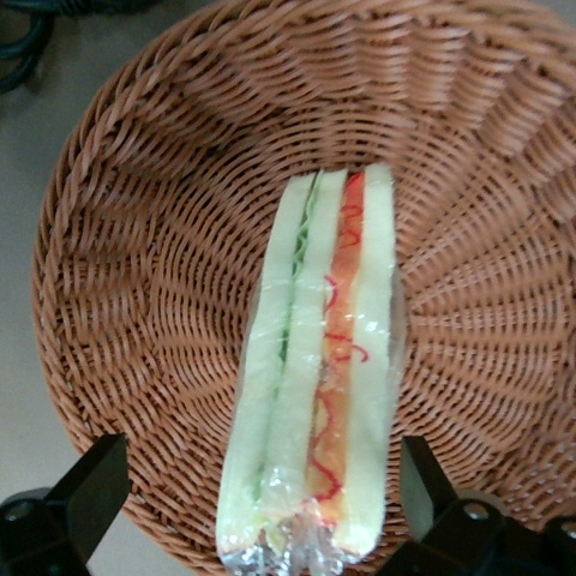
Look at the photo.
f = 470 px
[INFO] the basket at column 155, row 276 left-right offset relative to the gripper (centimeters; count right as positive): -6.8
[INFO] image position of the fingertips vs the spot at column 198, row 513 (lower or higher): higher
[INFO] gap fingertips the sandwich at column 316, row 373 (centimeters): 3.2
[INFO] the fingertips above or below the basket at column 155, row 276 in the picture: below
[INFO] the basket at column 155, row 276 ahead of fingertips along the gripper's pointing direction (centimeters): 10.2
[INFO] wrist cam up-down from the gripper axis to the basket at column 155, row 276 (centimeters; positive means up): 4.6
